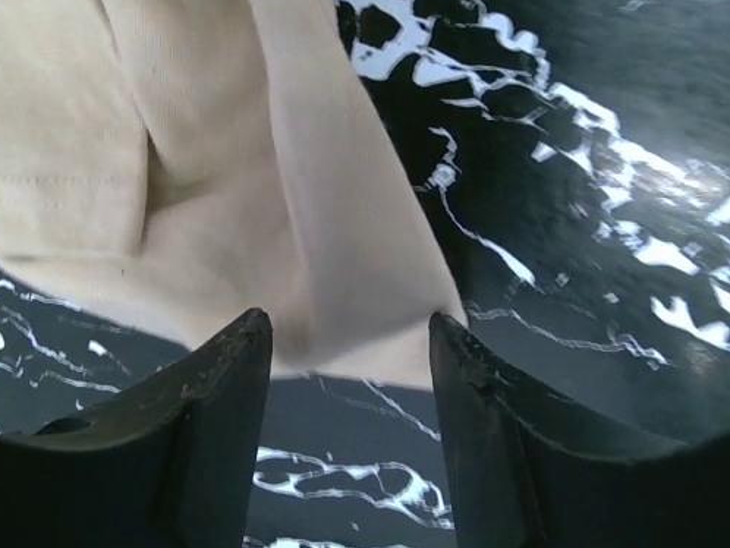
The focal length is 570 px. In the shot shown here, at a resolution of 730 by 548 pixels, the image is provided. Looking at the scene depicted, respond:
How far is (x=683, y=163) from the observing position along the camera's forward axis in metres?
0.134

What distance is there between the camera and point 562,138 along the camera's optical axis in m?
0.138

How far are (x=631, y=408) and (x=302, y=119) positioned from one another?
129 mm

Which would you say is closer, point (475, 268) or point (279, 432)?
point (475, 268)

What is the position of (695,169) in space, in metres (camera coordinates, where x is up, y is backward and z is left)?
(0.025, -0.134, -0.078)

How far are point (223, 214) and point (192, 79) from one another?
0.036 meters

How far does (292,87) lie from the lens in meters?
0.129

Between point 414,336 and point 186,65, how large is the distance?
3.69 inches

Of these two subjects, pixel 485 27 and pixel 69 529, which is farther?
pixel 485 27

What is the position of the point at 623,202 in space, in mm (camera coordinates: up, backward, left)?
(18, -142, -65)

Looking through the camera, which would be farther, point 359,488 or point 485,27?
point 359,488

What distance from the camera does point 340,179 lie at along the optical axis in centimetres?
13.8

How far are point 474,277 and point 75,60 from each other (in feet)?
0.394

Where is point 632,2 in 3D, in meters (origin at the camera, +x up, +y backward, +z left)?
(0.058, -0.120, -0.057)

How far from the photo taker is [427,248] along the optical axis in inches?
5.87

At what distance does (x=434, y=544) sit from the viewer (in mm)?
228

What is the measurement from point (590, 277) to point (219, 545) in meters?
0.112

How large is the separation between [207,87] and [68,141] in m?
0.044

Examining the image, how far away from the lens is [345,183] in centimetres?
13.8

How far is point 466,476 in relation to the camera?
104mm

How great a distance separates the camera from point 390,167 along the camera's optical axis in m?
0.139

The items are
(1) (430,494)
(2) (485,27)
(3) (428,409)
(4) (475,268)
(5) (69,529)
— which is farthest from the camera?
(1) (430,494)

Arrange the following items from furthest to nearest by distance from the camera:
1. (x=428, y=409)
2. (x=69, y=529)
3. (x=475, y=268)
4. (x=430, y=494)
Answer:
(x=430, y=494)
(x=428, y=409)
(x=475, y=268)
(x=69, y=529)
